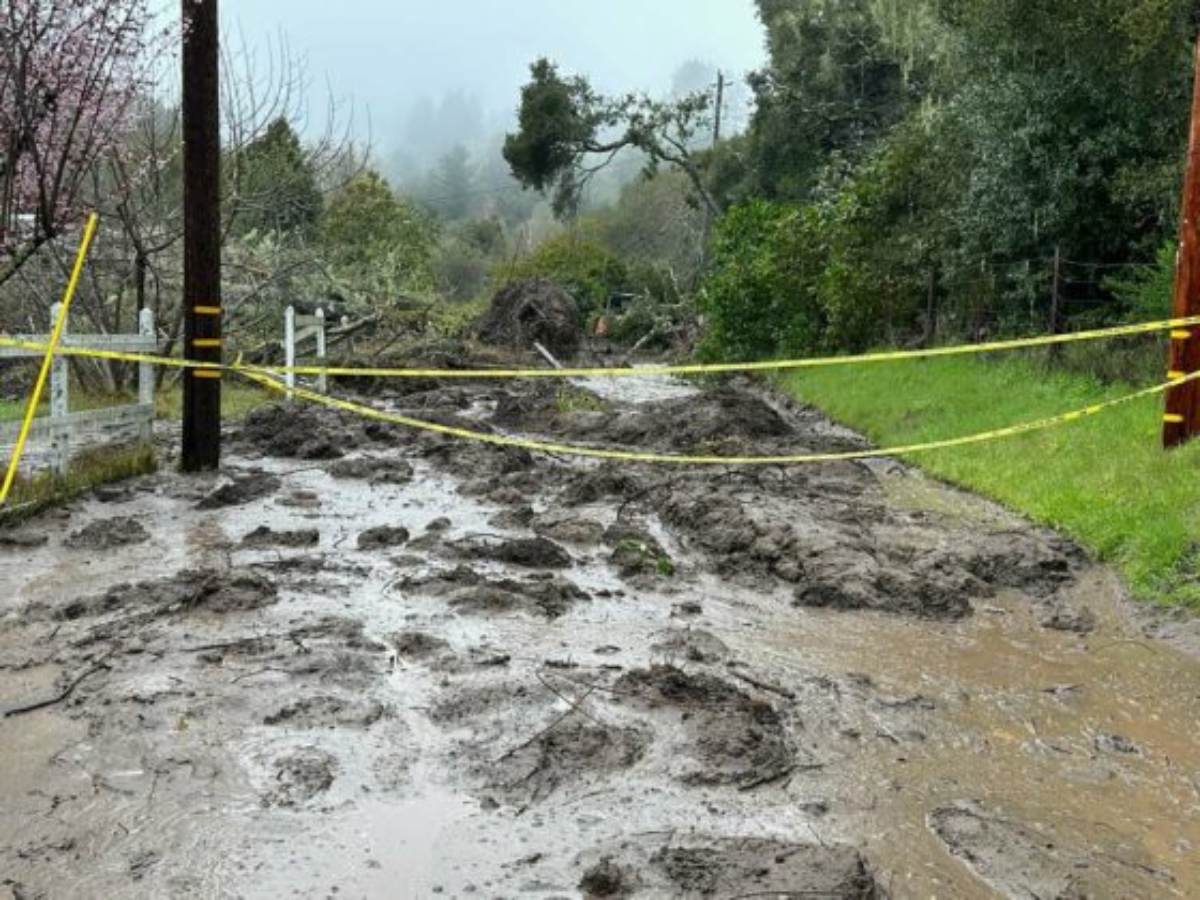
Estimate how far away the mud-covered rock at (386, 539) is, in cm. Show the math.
Edge pixels: (357, 541), (409, 532)
Real size ~ 39.4 cm
Apparent size = sqrt((409 - 357)**2 + (541 - 532)**2) = 53 px
Focal length ~ 1150 px
Depth = focal length * real size / apparent size = 1150 * 39.4 / 53 = 854.9 cm
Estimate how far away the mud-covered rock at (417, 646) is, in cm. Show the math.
Edge pixels: (393, 641), (447, 647)
Real size ~ 29.0 cm
Apparent size = sqrt((447 - 393)**2 + (647 - 641)**2) = 54 px
Depth = focal length * real size / apparent size = 1150 * 29.0 / 54 = 617.6 cm
